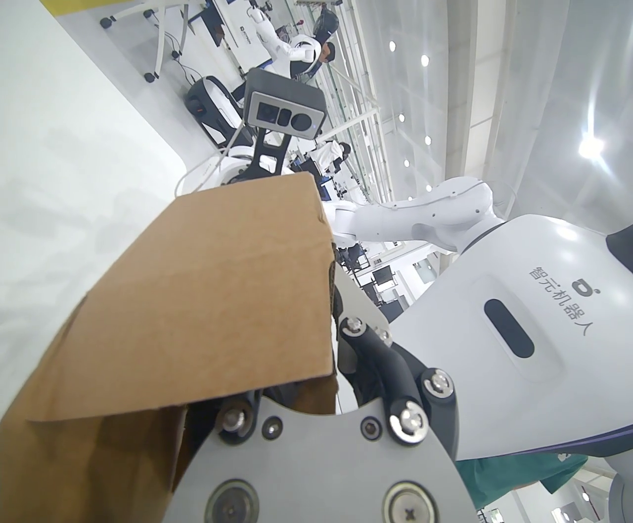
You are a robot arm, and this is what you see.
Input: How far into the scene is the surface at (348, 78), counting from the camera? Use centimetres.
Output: Approx. 506.3 centimetres.
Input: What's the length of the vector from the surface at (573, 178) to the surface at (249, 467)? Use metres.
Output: Approx. 4.913 metres.
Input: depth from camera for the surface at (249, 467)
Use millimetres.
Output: Approx. 50 millimetres.
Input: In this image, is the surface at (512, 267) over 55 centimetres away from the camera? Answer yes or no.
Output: No.
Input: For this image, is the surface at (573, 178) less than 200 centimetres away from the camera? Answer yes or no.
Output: No.
